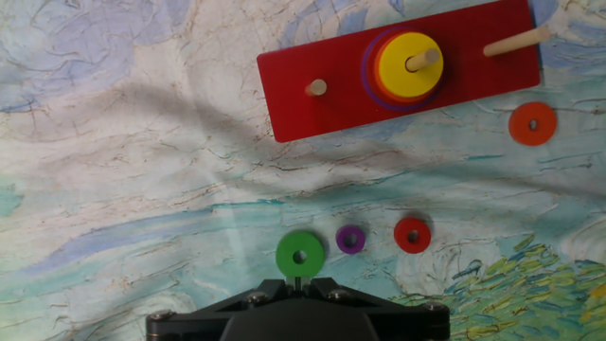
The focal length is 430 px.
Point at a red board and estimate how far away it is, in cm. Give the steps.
Position in the image: (478, 77)
Edges: (266, 100), (482, 51)
Size in pixels = √((482 - 266)² + (100 - 51)²) = 221 px
Actual size ≈ 14.5 cm
Distance from the camera = focal length × actual size / size in pixels = 430 × 14.5 / 221 = 28.2 cm
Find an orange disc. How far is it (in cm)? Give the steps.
Position in the image: (533, 119)
Edges: (508, 124), (556, 124)
Size in pixels = 556 - 508 = 48 px
Actual size ≈ 3.2 cm
Distance from the camera = focal length × actual size / size in pixels = 430 × 3.2 / 48 = 28.7 cm
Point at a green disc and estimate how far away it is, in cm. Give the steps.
Position in the image: (299, 242)
Edges: (276, 254), (324, 254)
Size in pixels = 324 - 276 = 48 px
Actual size ≈ 3.3 cm
Distance from the camera = focal length × actual size / size in pixels = 430 × 3.3 / 48 = 29.6 cm
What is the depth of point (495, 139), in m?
0.297
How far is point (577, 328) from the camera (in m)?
0.313
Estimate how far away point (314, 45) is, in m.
0.278
